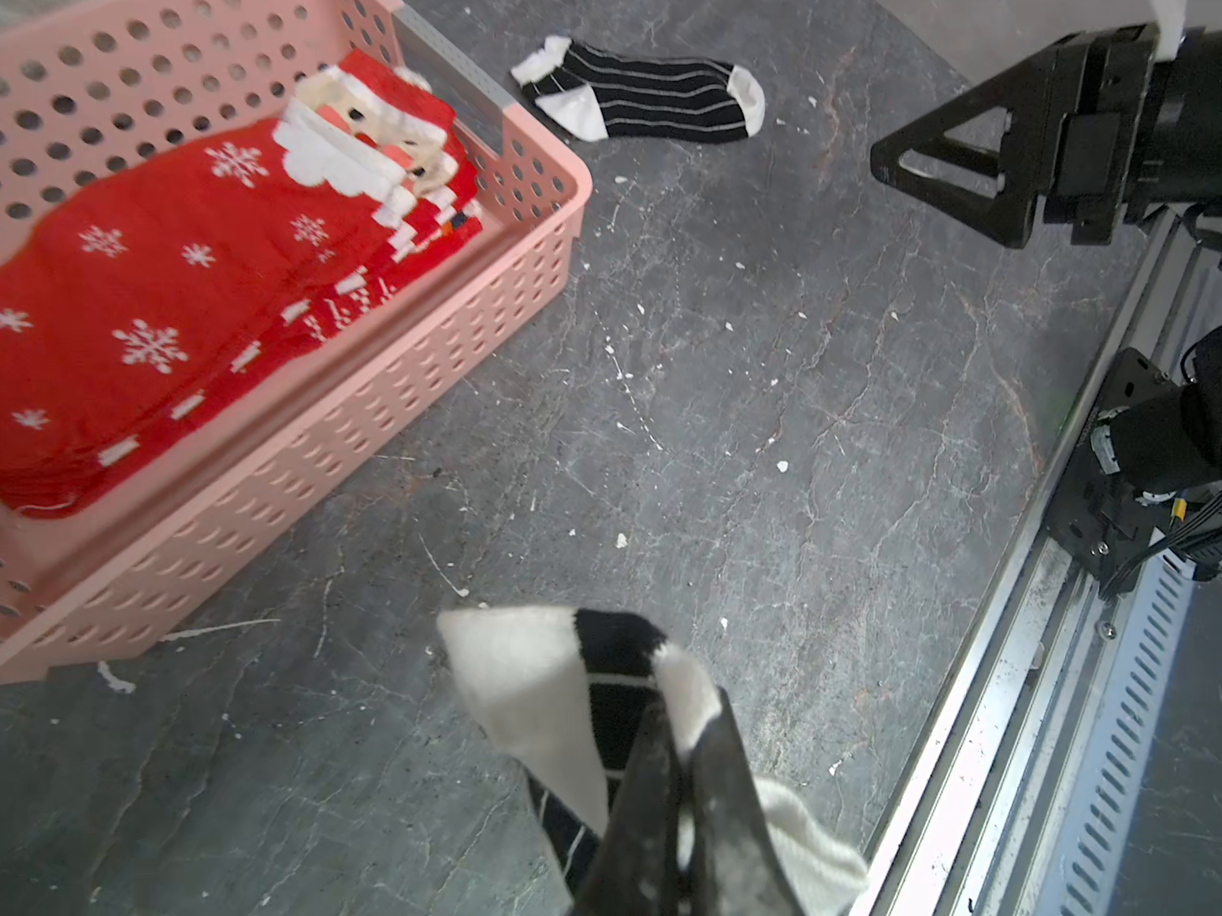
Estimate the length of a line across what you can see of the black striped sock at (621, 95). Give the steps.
Physical size ≈ 19.0 cm
Opposite edges: (516, 80), (762, 117)
Apparent size = √((762 − 516)² + (117 − 80)²) = 249 px
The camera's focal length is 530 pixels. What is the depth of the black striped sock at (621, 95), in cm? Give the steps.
Depth = focal length × physical size / apparent size = 530 × 19.0 / 249 = 40.4 cm
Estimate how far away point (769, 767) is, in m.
0.276
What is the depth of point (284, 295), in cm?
25.6
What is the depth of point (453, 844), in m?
0.235
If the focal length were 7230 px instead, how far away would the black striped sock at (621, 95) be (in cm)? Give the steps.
Depth = focal length × physical size / apparent size = 7230 × 19.0 / 249 = 551.7 cm
